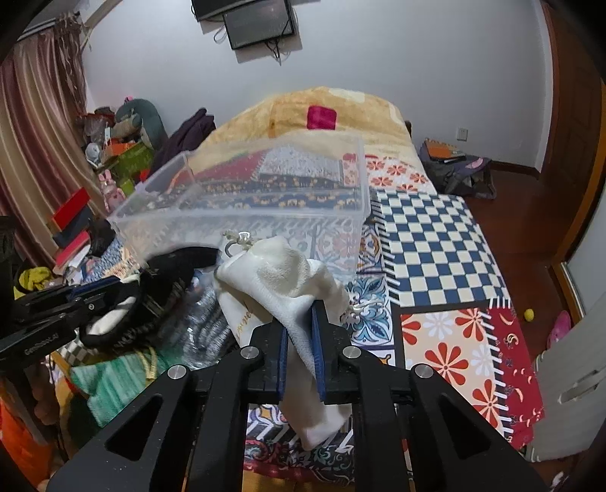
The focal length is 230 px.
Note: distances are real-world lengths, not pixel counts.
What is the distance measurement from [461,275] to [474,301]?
0.096ft

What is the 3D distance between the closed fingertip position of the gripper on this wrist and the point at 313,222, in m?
0.060

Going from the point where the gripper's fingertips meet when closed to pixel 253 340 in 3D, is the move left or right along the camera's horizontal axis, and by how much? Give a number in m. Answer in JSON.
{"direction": "left", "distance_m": 0.018}

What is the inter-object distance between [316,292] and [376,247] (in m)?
0.124

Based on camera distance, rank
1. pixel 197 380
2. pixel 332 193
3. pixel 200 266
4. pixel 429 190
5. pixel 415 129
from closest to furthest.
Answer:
pixel 197 380
pixel 200 266
pixel 332 193
pixel 429 190
pixel 415 129

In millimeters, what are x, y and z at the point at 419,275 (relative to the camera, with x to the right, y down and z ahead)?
(109, 22, 186)

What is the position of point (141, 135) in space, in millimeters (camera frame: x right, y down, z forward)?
(-1164, -873, 1319)

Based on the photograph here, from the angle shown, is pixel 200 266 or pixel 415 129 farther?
pixel 415 129

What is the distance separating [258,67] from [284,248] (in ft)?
5.030

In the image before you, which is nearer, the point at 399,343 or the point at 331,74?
the point at 399,343

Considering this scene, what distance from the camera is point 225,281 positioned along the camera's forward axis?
0.119 meters

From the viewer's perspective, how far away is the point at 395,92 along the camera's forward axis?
3.586ft

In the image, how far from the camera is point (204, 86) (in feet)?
3.988

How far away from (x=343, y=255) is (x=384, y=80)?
1.444m

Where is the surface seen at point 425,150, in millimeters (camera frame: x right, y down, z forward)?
(772, -604, 1156)

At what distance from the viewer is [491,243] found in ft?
2.672

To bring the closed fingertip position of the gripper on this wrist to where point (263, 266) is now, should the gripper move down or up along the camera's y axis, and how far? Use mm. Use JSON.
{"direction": "up", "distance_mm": 29}

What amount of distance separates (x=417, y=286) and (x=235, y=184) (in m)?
0.280

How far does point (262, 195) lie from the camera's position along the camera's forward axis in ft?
1.020

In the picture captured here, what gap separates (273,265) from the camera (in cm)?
11.2

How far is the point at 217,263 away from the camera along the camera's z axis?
13.4 cm

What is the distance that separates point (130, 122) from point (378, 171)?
1798 millimetres

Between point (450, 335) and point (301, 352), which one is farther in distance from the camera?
point (450, 335)

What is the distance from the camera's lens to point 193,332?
126mm

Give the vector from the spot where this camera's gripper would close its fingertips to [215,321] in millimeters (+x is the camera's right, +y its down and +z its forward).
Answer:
(-50, 6, 4)

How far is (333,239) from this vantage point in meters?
0.161

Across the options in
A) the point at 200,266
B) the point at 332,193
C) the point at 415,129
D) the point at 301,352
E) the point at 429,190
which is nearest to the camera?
the point at 301,352
